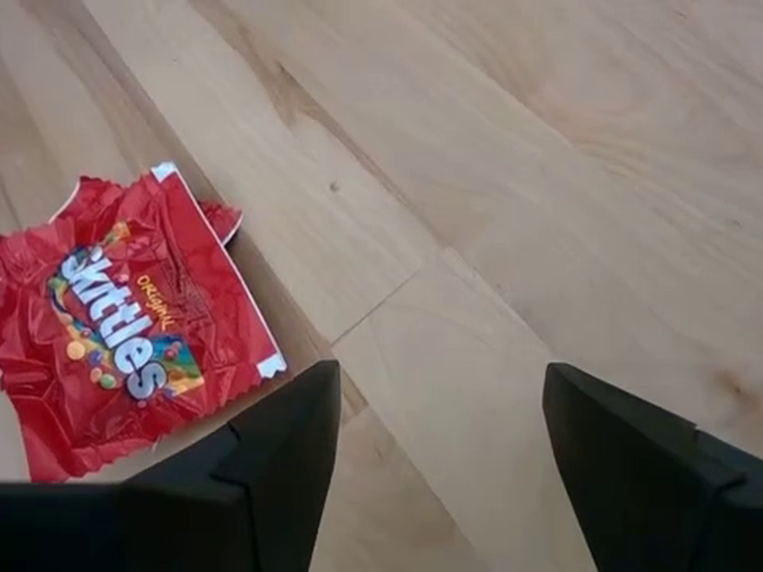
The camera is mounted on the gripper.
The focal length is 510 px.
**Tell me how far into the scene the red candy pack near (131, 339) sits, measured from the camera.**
0.147 m.

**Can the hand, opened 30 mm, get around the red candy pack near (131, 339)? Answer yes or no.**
No.

